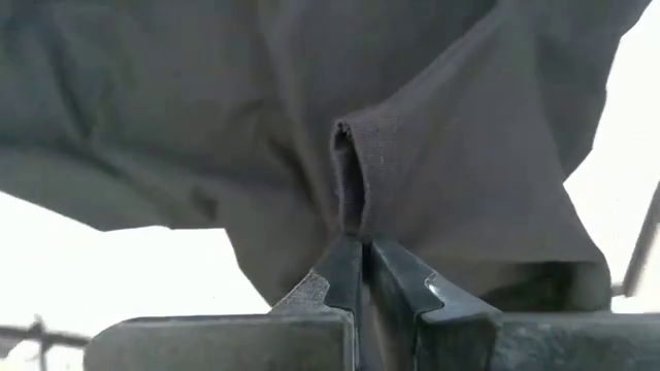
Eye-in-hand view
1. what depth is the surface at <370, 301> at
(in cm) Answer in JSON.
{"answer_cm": 9.4}
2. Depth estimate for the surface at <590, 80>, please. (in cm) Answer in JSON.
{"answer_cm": 22.3}
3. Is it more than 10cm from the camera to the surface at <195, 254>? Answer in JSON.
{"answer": true}
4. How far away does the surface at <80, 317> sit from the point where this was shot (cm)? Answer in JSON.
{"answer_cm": 26.6}
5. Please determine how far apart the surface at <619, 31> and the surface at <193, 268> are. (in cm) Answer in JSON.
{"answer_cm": 34.0}
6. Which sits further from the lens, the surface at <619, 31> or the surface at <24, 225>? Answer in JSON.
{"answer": "surface at <24, 225>"}
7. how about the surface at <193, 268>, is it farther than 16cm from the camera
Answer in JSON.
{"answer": true}
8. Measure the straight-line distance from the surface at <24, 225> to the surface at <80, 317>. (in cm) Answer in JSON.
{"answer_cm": 8.4}
